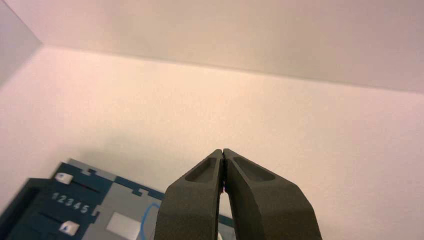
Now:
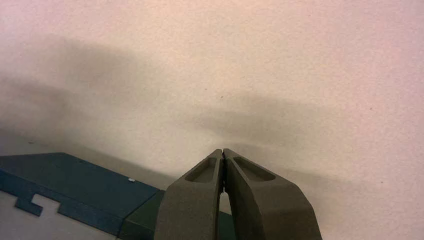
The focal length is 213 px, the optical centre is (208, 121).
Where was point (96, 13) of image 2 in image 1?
[155, 125]
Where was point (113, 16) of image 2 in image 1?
[163, 126]
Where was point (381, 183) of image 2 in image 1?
hidden
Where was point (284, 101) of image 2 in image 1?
hidden
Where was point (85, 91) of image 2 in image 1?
[146, 160]
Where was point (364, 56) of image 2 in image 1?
[278, 142]
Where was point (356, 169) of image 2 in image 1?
hidden
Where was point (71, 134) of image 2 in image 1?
[137, 181]
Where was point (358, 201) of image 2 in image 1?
hidden
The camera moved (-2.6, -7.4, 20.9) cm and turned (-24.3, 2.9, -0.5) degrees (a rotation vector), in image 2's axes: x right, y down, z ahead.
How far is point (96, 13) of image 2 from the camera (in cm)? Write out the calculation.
Same point in image 1: (155, 125)
Lens distortion: small
Without the rotation = (155, 125) rotated by (24.3, -2.9, 0.5) degrees = (138, 28)
Disparity in x = 138 − 96 = 42 px
Pixels from centre = 138 − 208 = -70 px
Depth = (focal length × move right − pixels from centre × move ahead) ÷ disparity = (213 × (-2.6) − (-70) × 20.9) ÷ 42 = (-553.8 − (-1463)) ÷ 42 = 909.2 ÷ 42 = 21.6 cm
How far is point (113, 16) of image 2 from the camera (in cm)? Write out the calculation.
Same point in image 1: (163, 126)
Lens distortion: small
Without the rotation = (163, 126) rotated by (24.3, -2.9, 0.5) degrees = (147, 30)
Disparity in x = 147 − 113 = 34 px
Pixels from centre = 147 − 208 = -61 px
Depth = (focal length × move right − pixels from centre × move ahead) ÷ disparity = (213 × (-2.6) − (-61) × 20.9) ÷ 34 = (-553.8 − (-1274.9)) ÷ 34 = 721.1 ÷ 34 = 21.2 cm
